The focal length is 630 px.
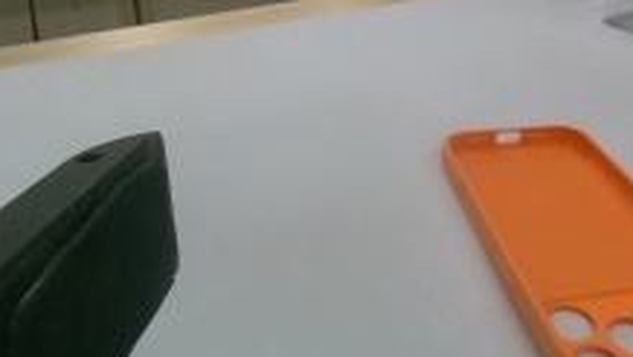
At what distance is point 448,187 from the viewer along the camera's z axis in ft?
0.924

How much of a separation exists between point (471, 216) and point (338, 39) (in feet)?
0.677

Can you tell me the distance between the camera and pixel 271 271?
242 millimetres

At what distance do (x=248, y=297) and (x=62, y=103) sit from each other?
0.609 feet

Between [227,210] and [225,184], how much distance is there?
0.064 ft

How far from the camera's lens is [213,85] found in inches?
14.53

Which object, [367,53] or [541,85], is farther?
[367,53]

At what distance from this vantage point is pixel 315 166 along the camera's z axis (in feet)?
0.982

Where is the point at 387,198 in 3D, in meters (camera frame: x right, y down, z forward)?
(0.032, 0.009, 0.277)

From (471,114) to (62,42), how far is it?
31.8 cm

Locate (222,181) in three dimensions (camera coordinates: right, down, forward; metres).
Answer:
(-0.041, 0.001, 0.291)

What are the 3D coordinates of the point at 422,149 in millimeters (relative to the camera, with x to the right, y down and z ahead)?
(53, -15, 310)

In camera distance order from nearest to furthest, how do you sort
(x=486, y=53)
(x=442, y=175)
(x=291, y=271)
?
(x=291, y=271) → (x=442, y=175) → (x=486, y=53)

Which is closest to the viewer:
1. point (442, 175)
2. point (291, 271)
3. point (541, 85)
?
point (291, 271)

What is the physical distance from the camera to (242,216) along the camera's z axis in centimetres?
27.0

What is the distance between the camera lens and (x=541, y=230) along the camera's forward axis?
0.251 metres

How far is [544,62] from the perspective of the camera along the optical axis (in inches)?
15.51

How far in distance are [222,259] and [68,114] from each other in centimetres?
14.7

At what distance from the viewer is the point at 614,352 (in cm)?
19.9

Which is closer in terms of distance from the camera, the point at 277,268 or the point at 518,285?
the point at 518,285

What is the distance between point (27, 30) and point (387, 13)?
45.19 inches

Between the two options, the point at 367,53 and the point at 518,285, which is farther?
the point at 367,53

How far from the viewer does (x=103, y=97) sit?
1.178ft
